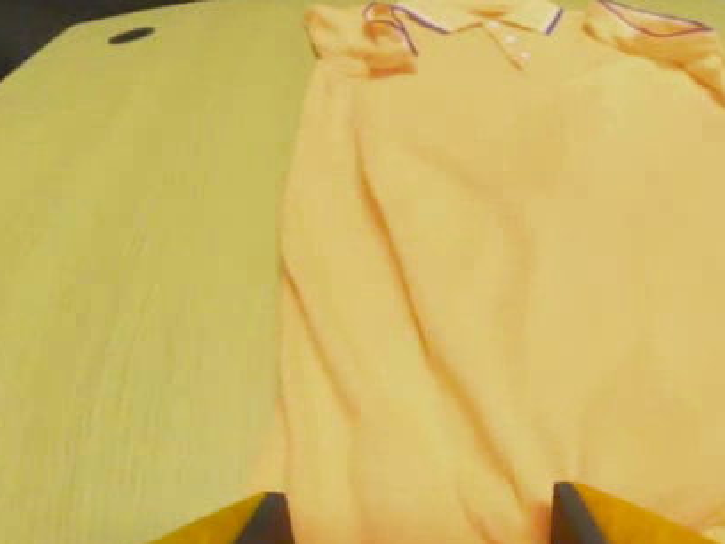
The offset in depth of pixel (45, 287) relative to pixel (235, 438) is 2.7 inches.
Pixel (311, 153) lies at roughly 12.9 inches from the camera.
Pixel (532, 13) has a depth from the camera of 20.9 inches.
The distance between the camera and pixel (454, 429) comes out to 7.1 inches.
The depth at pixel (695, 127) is 13.0 inches.
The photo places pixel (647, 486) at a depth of 6.2 inches.
